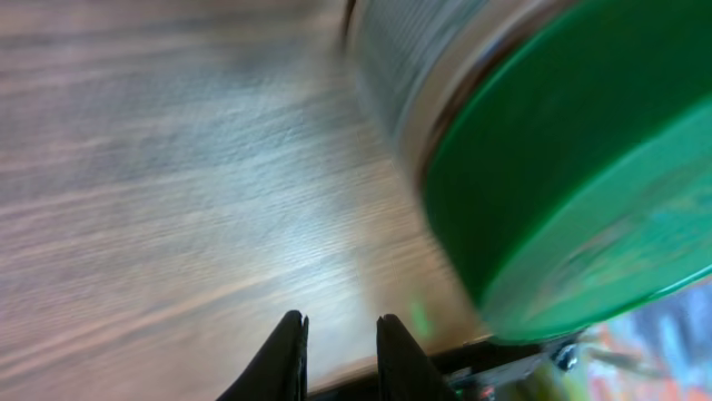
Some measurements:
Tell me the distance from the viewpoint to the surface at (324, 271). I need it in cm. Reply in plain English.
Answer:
It's about 19.1 centimetres away.
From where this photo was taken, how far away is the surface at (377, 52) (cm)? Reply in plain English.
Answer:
9.3 centimetres, roughly.
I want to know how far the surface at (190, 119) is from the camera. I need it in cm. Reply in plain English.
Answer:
Approximately 11.2 centimetres.
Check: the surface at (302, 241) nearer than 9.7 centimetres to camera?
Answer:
no
